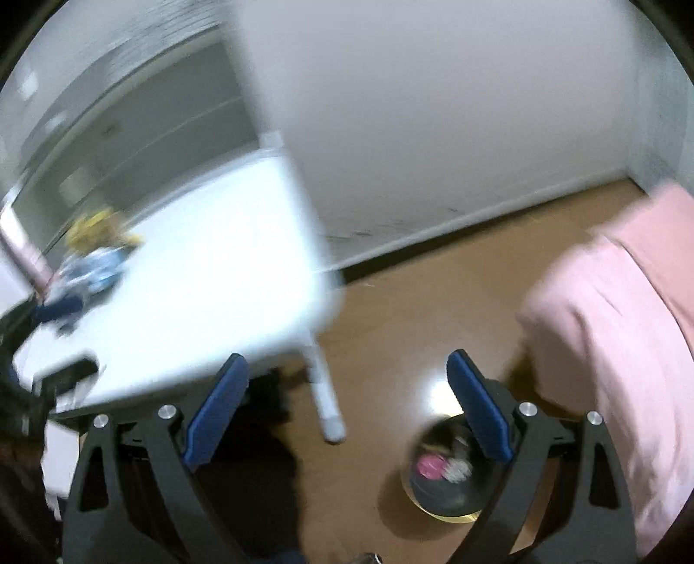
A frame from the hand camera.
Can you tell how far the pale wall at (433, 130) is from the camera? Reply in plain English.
Close to 720 mm.
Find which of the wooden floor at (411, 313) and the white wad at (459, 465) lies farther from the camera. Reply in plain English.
I'd go with the wooden floor.
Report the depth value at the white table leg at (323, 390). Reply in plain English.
I'd estimate 756 mm.
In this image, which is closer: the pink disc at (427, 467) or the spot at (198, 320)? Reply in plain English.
It's the spot at (198, 320).
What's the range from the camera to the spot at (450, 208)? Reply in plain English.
Depth: 959 mm.
